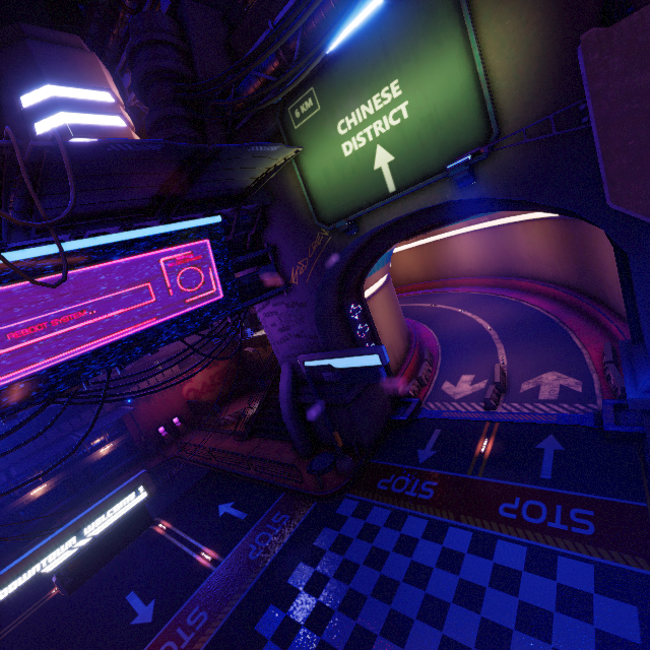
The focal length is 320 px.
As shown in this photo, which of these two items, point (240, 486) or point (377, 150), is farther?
point (240, 486)

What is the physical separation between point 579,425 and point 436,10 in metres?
17.6

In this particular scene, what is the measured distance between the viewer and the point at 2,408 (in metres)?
9.23

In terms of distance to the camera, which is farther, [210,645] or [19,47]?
[19,47]

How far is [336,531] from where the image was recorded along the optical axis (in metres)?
15.0

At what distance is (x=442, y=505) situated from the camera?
14.2 meters

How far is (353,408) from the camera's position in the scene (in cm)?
1912

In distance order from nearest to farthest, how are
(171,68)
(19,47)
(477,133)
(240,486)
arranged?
1. (477,133)
2. (171,68)
3. (240,486)
4. (19,47)

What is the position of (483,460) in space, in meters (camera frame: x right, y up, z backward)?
(7.70, -6.56, -15.73)

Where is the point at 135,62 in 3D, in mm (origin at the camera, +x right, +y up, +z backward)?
(-9234, 12799, -15844)

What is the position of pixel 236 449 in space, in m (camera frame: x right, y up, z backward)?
(-7.15, -10.01, -26.16)

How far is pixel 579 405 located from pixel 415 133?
1576 cm

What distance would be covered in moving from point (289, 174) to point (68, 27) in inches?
2633

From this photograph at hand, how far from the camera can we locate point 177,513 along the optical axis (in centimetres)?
2116

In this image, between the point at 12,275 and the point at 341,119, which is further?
the point at 341,119

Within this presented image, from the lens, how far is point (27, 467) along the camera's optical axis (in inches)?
893

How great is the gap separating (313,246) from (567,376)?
16955 millimetres

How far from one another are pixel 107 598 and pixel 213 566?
5991 millimetres

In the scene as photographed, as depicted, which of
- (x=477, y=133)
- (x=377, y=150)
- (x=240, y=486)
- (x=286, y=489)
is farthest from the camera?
(x=240, y=486)

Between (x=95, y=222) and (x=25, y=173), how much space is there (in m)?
5.00

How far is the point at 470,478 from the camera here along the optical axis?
15.0m

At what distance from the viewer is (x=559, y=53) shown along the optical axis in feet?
29.2

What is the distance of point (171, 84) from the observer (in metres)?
15.9
